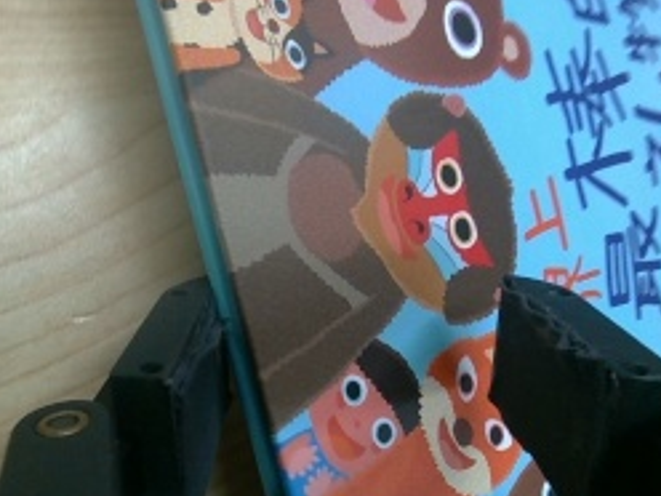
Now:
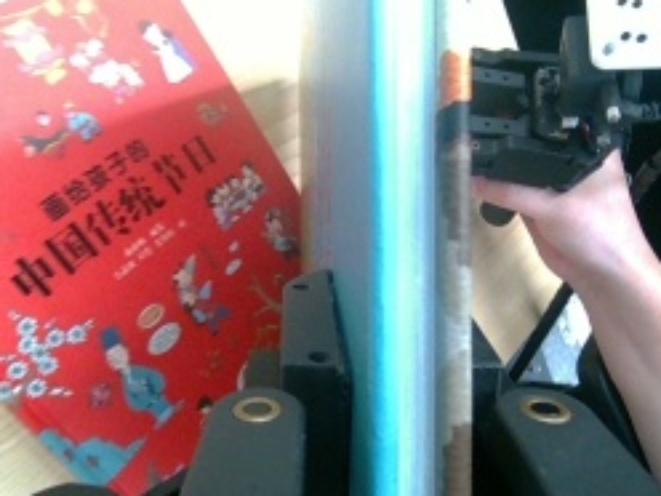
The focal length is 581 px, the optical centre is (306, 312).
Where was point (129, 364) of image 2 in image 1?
hidden
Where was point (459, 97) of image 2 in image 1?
moved
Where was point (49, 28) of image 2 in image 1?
out of view
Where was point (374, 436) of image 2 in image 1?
moved
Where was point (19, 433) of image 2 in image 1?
hidden
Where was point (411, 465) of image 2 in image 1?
moved
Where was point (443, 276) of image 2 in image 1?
moved
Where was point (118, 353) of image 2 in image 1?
hidden
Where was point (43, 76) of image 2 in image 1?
out of view
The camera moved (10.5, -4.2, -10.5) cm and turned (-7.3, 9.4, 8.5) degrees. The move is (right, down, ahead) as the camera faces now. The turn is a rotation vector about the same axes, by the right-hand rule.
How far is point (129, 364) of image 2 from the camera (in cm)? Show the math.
Match in image 1: hidden, so can't triangulate
Depth by eye ≈ 25.3 cm
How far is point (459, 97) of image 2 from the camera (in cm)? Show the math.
Match in image 1: it moved, so can't triangulate
Depth by eye ≈ 6.8 cm
